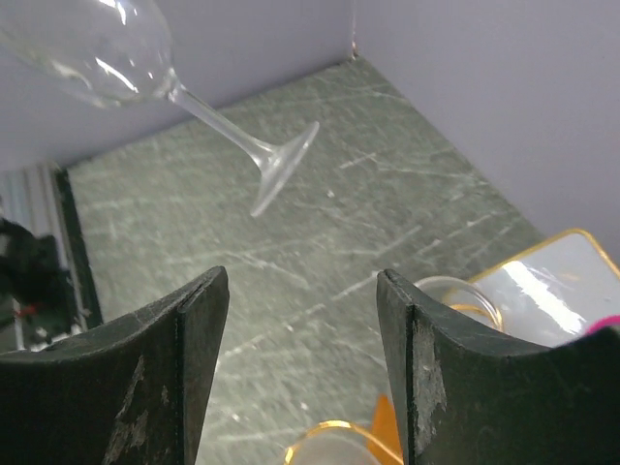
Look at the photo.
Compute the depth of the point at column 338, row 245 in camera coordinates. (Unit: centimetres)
65.0
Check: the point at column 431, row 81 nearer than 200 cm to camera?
yep
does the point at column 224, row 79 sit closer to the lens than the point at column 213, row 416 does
nope
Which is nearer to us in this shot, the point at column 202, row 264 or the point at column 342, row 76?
point at column 202, row 264
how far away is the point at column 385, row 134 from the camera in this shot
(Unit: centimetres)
78.0
